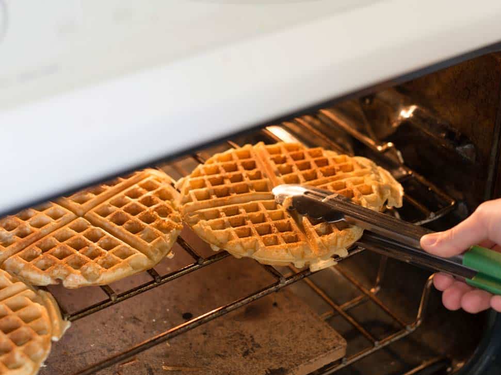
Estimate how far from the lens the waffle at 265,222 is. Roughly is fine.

841 mm

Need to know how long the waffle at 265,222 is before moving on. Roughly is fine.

185 mm

